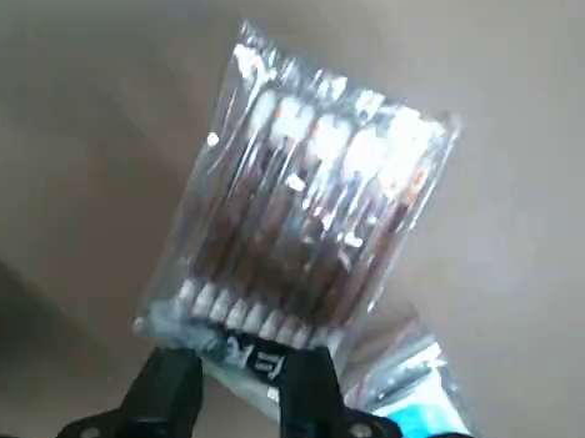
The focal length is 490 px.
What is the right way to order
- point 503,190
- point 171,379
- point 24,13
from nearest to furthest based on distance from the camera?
point 171,379
point 24,13
point 503,190

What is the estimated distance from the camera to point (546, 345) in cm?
17.5

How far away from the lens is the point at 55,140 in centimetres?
14.9

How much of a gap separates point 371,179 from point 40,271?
11.4 centimetres

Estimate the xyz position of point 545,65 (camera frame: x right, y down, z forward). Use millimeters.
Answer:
(78, -48, 152)

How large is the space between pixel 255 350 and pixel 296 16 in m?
0.110

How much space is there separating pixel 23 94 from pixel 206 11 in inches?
2.44

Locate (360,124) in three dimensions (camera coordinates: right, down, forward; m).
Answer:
(0.021, -0.030, 0.153)

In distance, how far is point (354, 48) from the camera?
0.148m

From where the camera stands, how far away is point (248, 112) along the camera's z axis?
0.493 ft

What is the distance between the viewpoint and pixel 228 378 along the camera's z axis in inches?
6.73

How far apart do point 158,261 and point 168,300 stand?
1.4cm

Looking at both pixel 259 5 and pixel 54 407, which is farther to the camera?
pixel 54 407

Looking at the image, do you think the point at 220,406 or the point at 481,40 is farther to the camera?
the point at 220,406

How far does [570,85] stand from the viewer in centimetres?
15.4

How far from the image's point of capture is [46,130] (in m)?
0.148

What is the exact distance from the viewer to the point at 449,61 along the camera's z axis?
0.493 ft

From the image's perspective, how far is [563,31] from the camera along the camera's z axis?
5.92 inches

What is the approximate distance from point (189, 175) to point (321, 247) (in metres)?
0.049

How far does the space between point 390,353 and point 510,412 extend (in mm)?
53

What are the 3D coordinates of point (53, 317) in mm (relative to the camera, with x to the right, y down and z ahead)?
(-83, 34, 162)

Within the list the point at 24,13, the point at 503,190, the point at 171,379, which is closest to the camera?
the point at 171,379
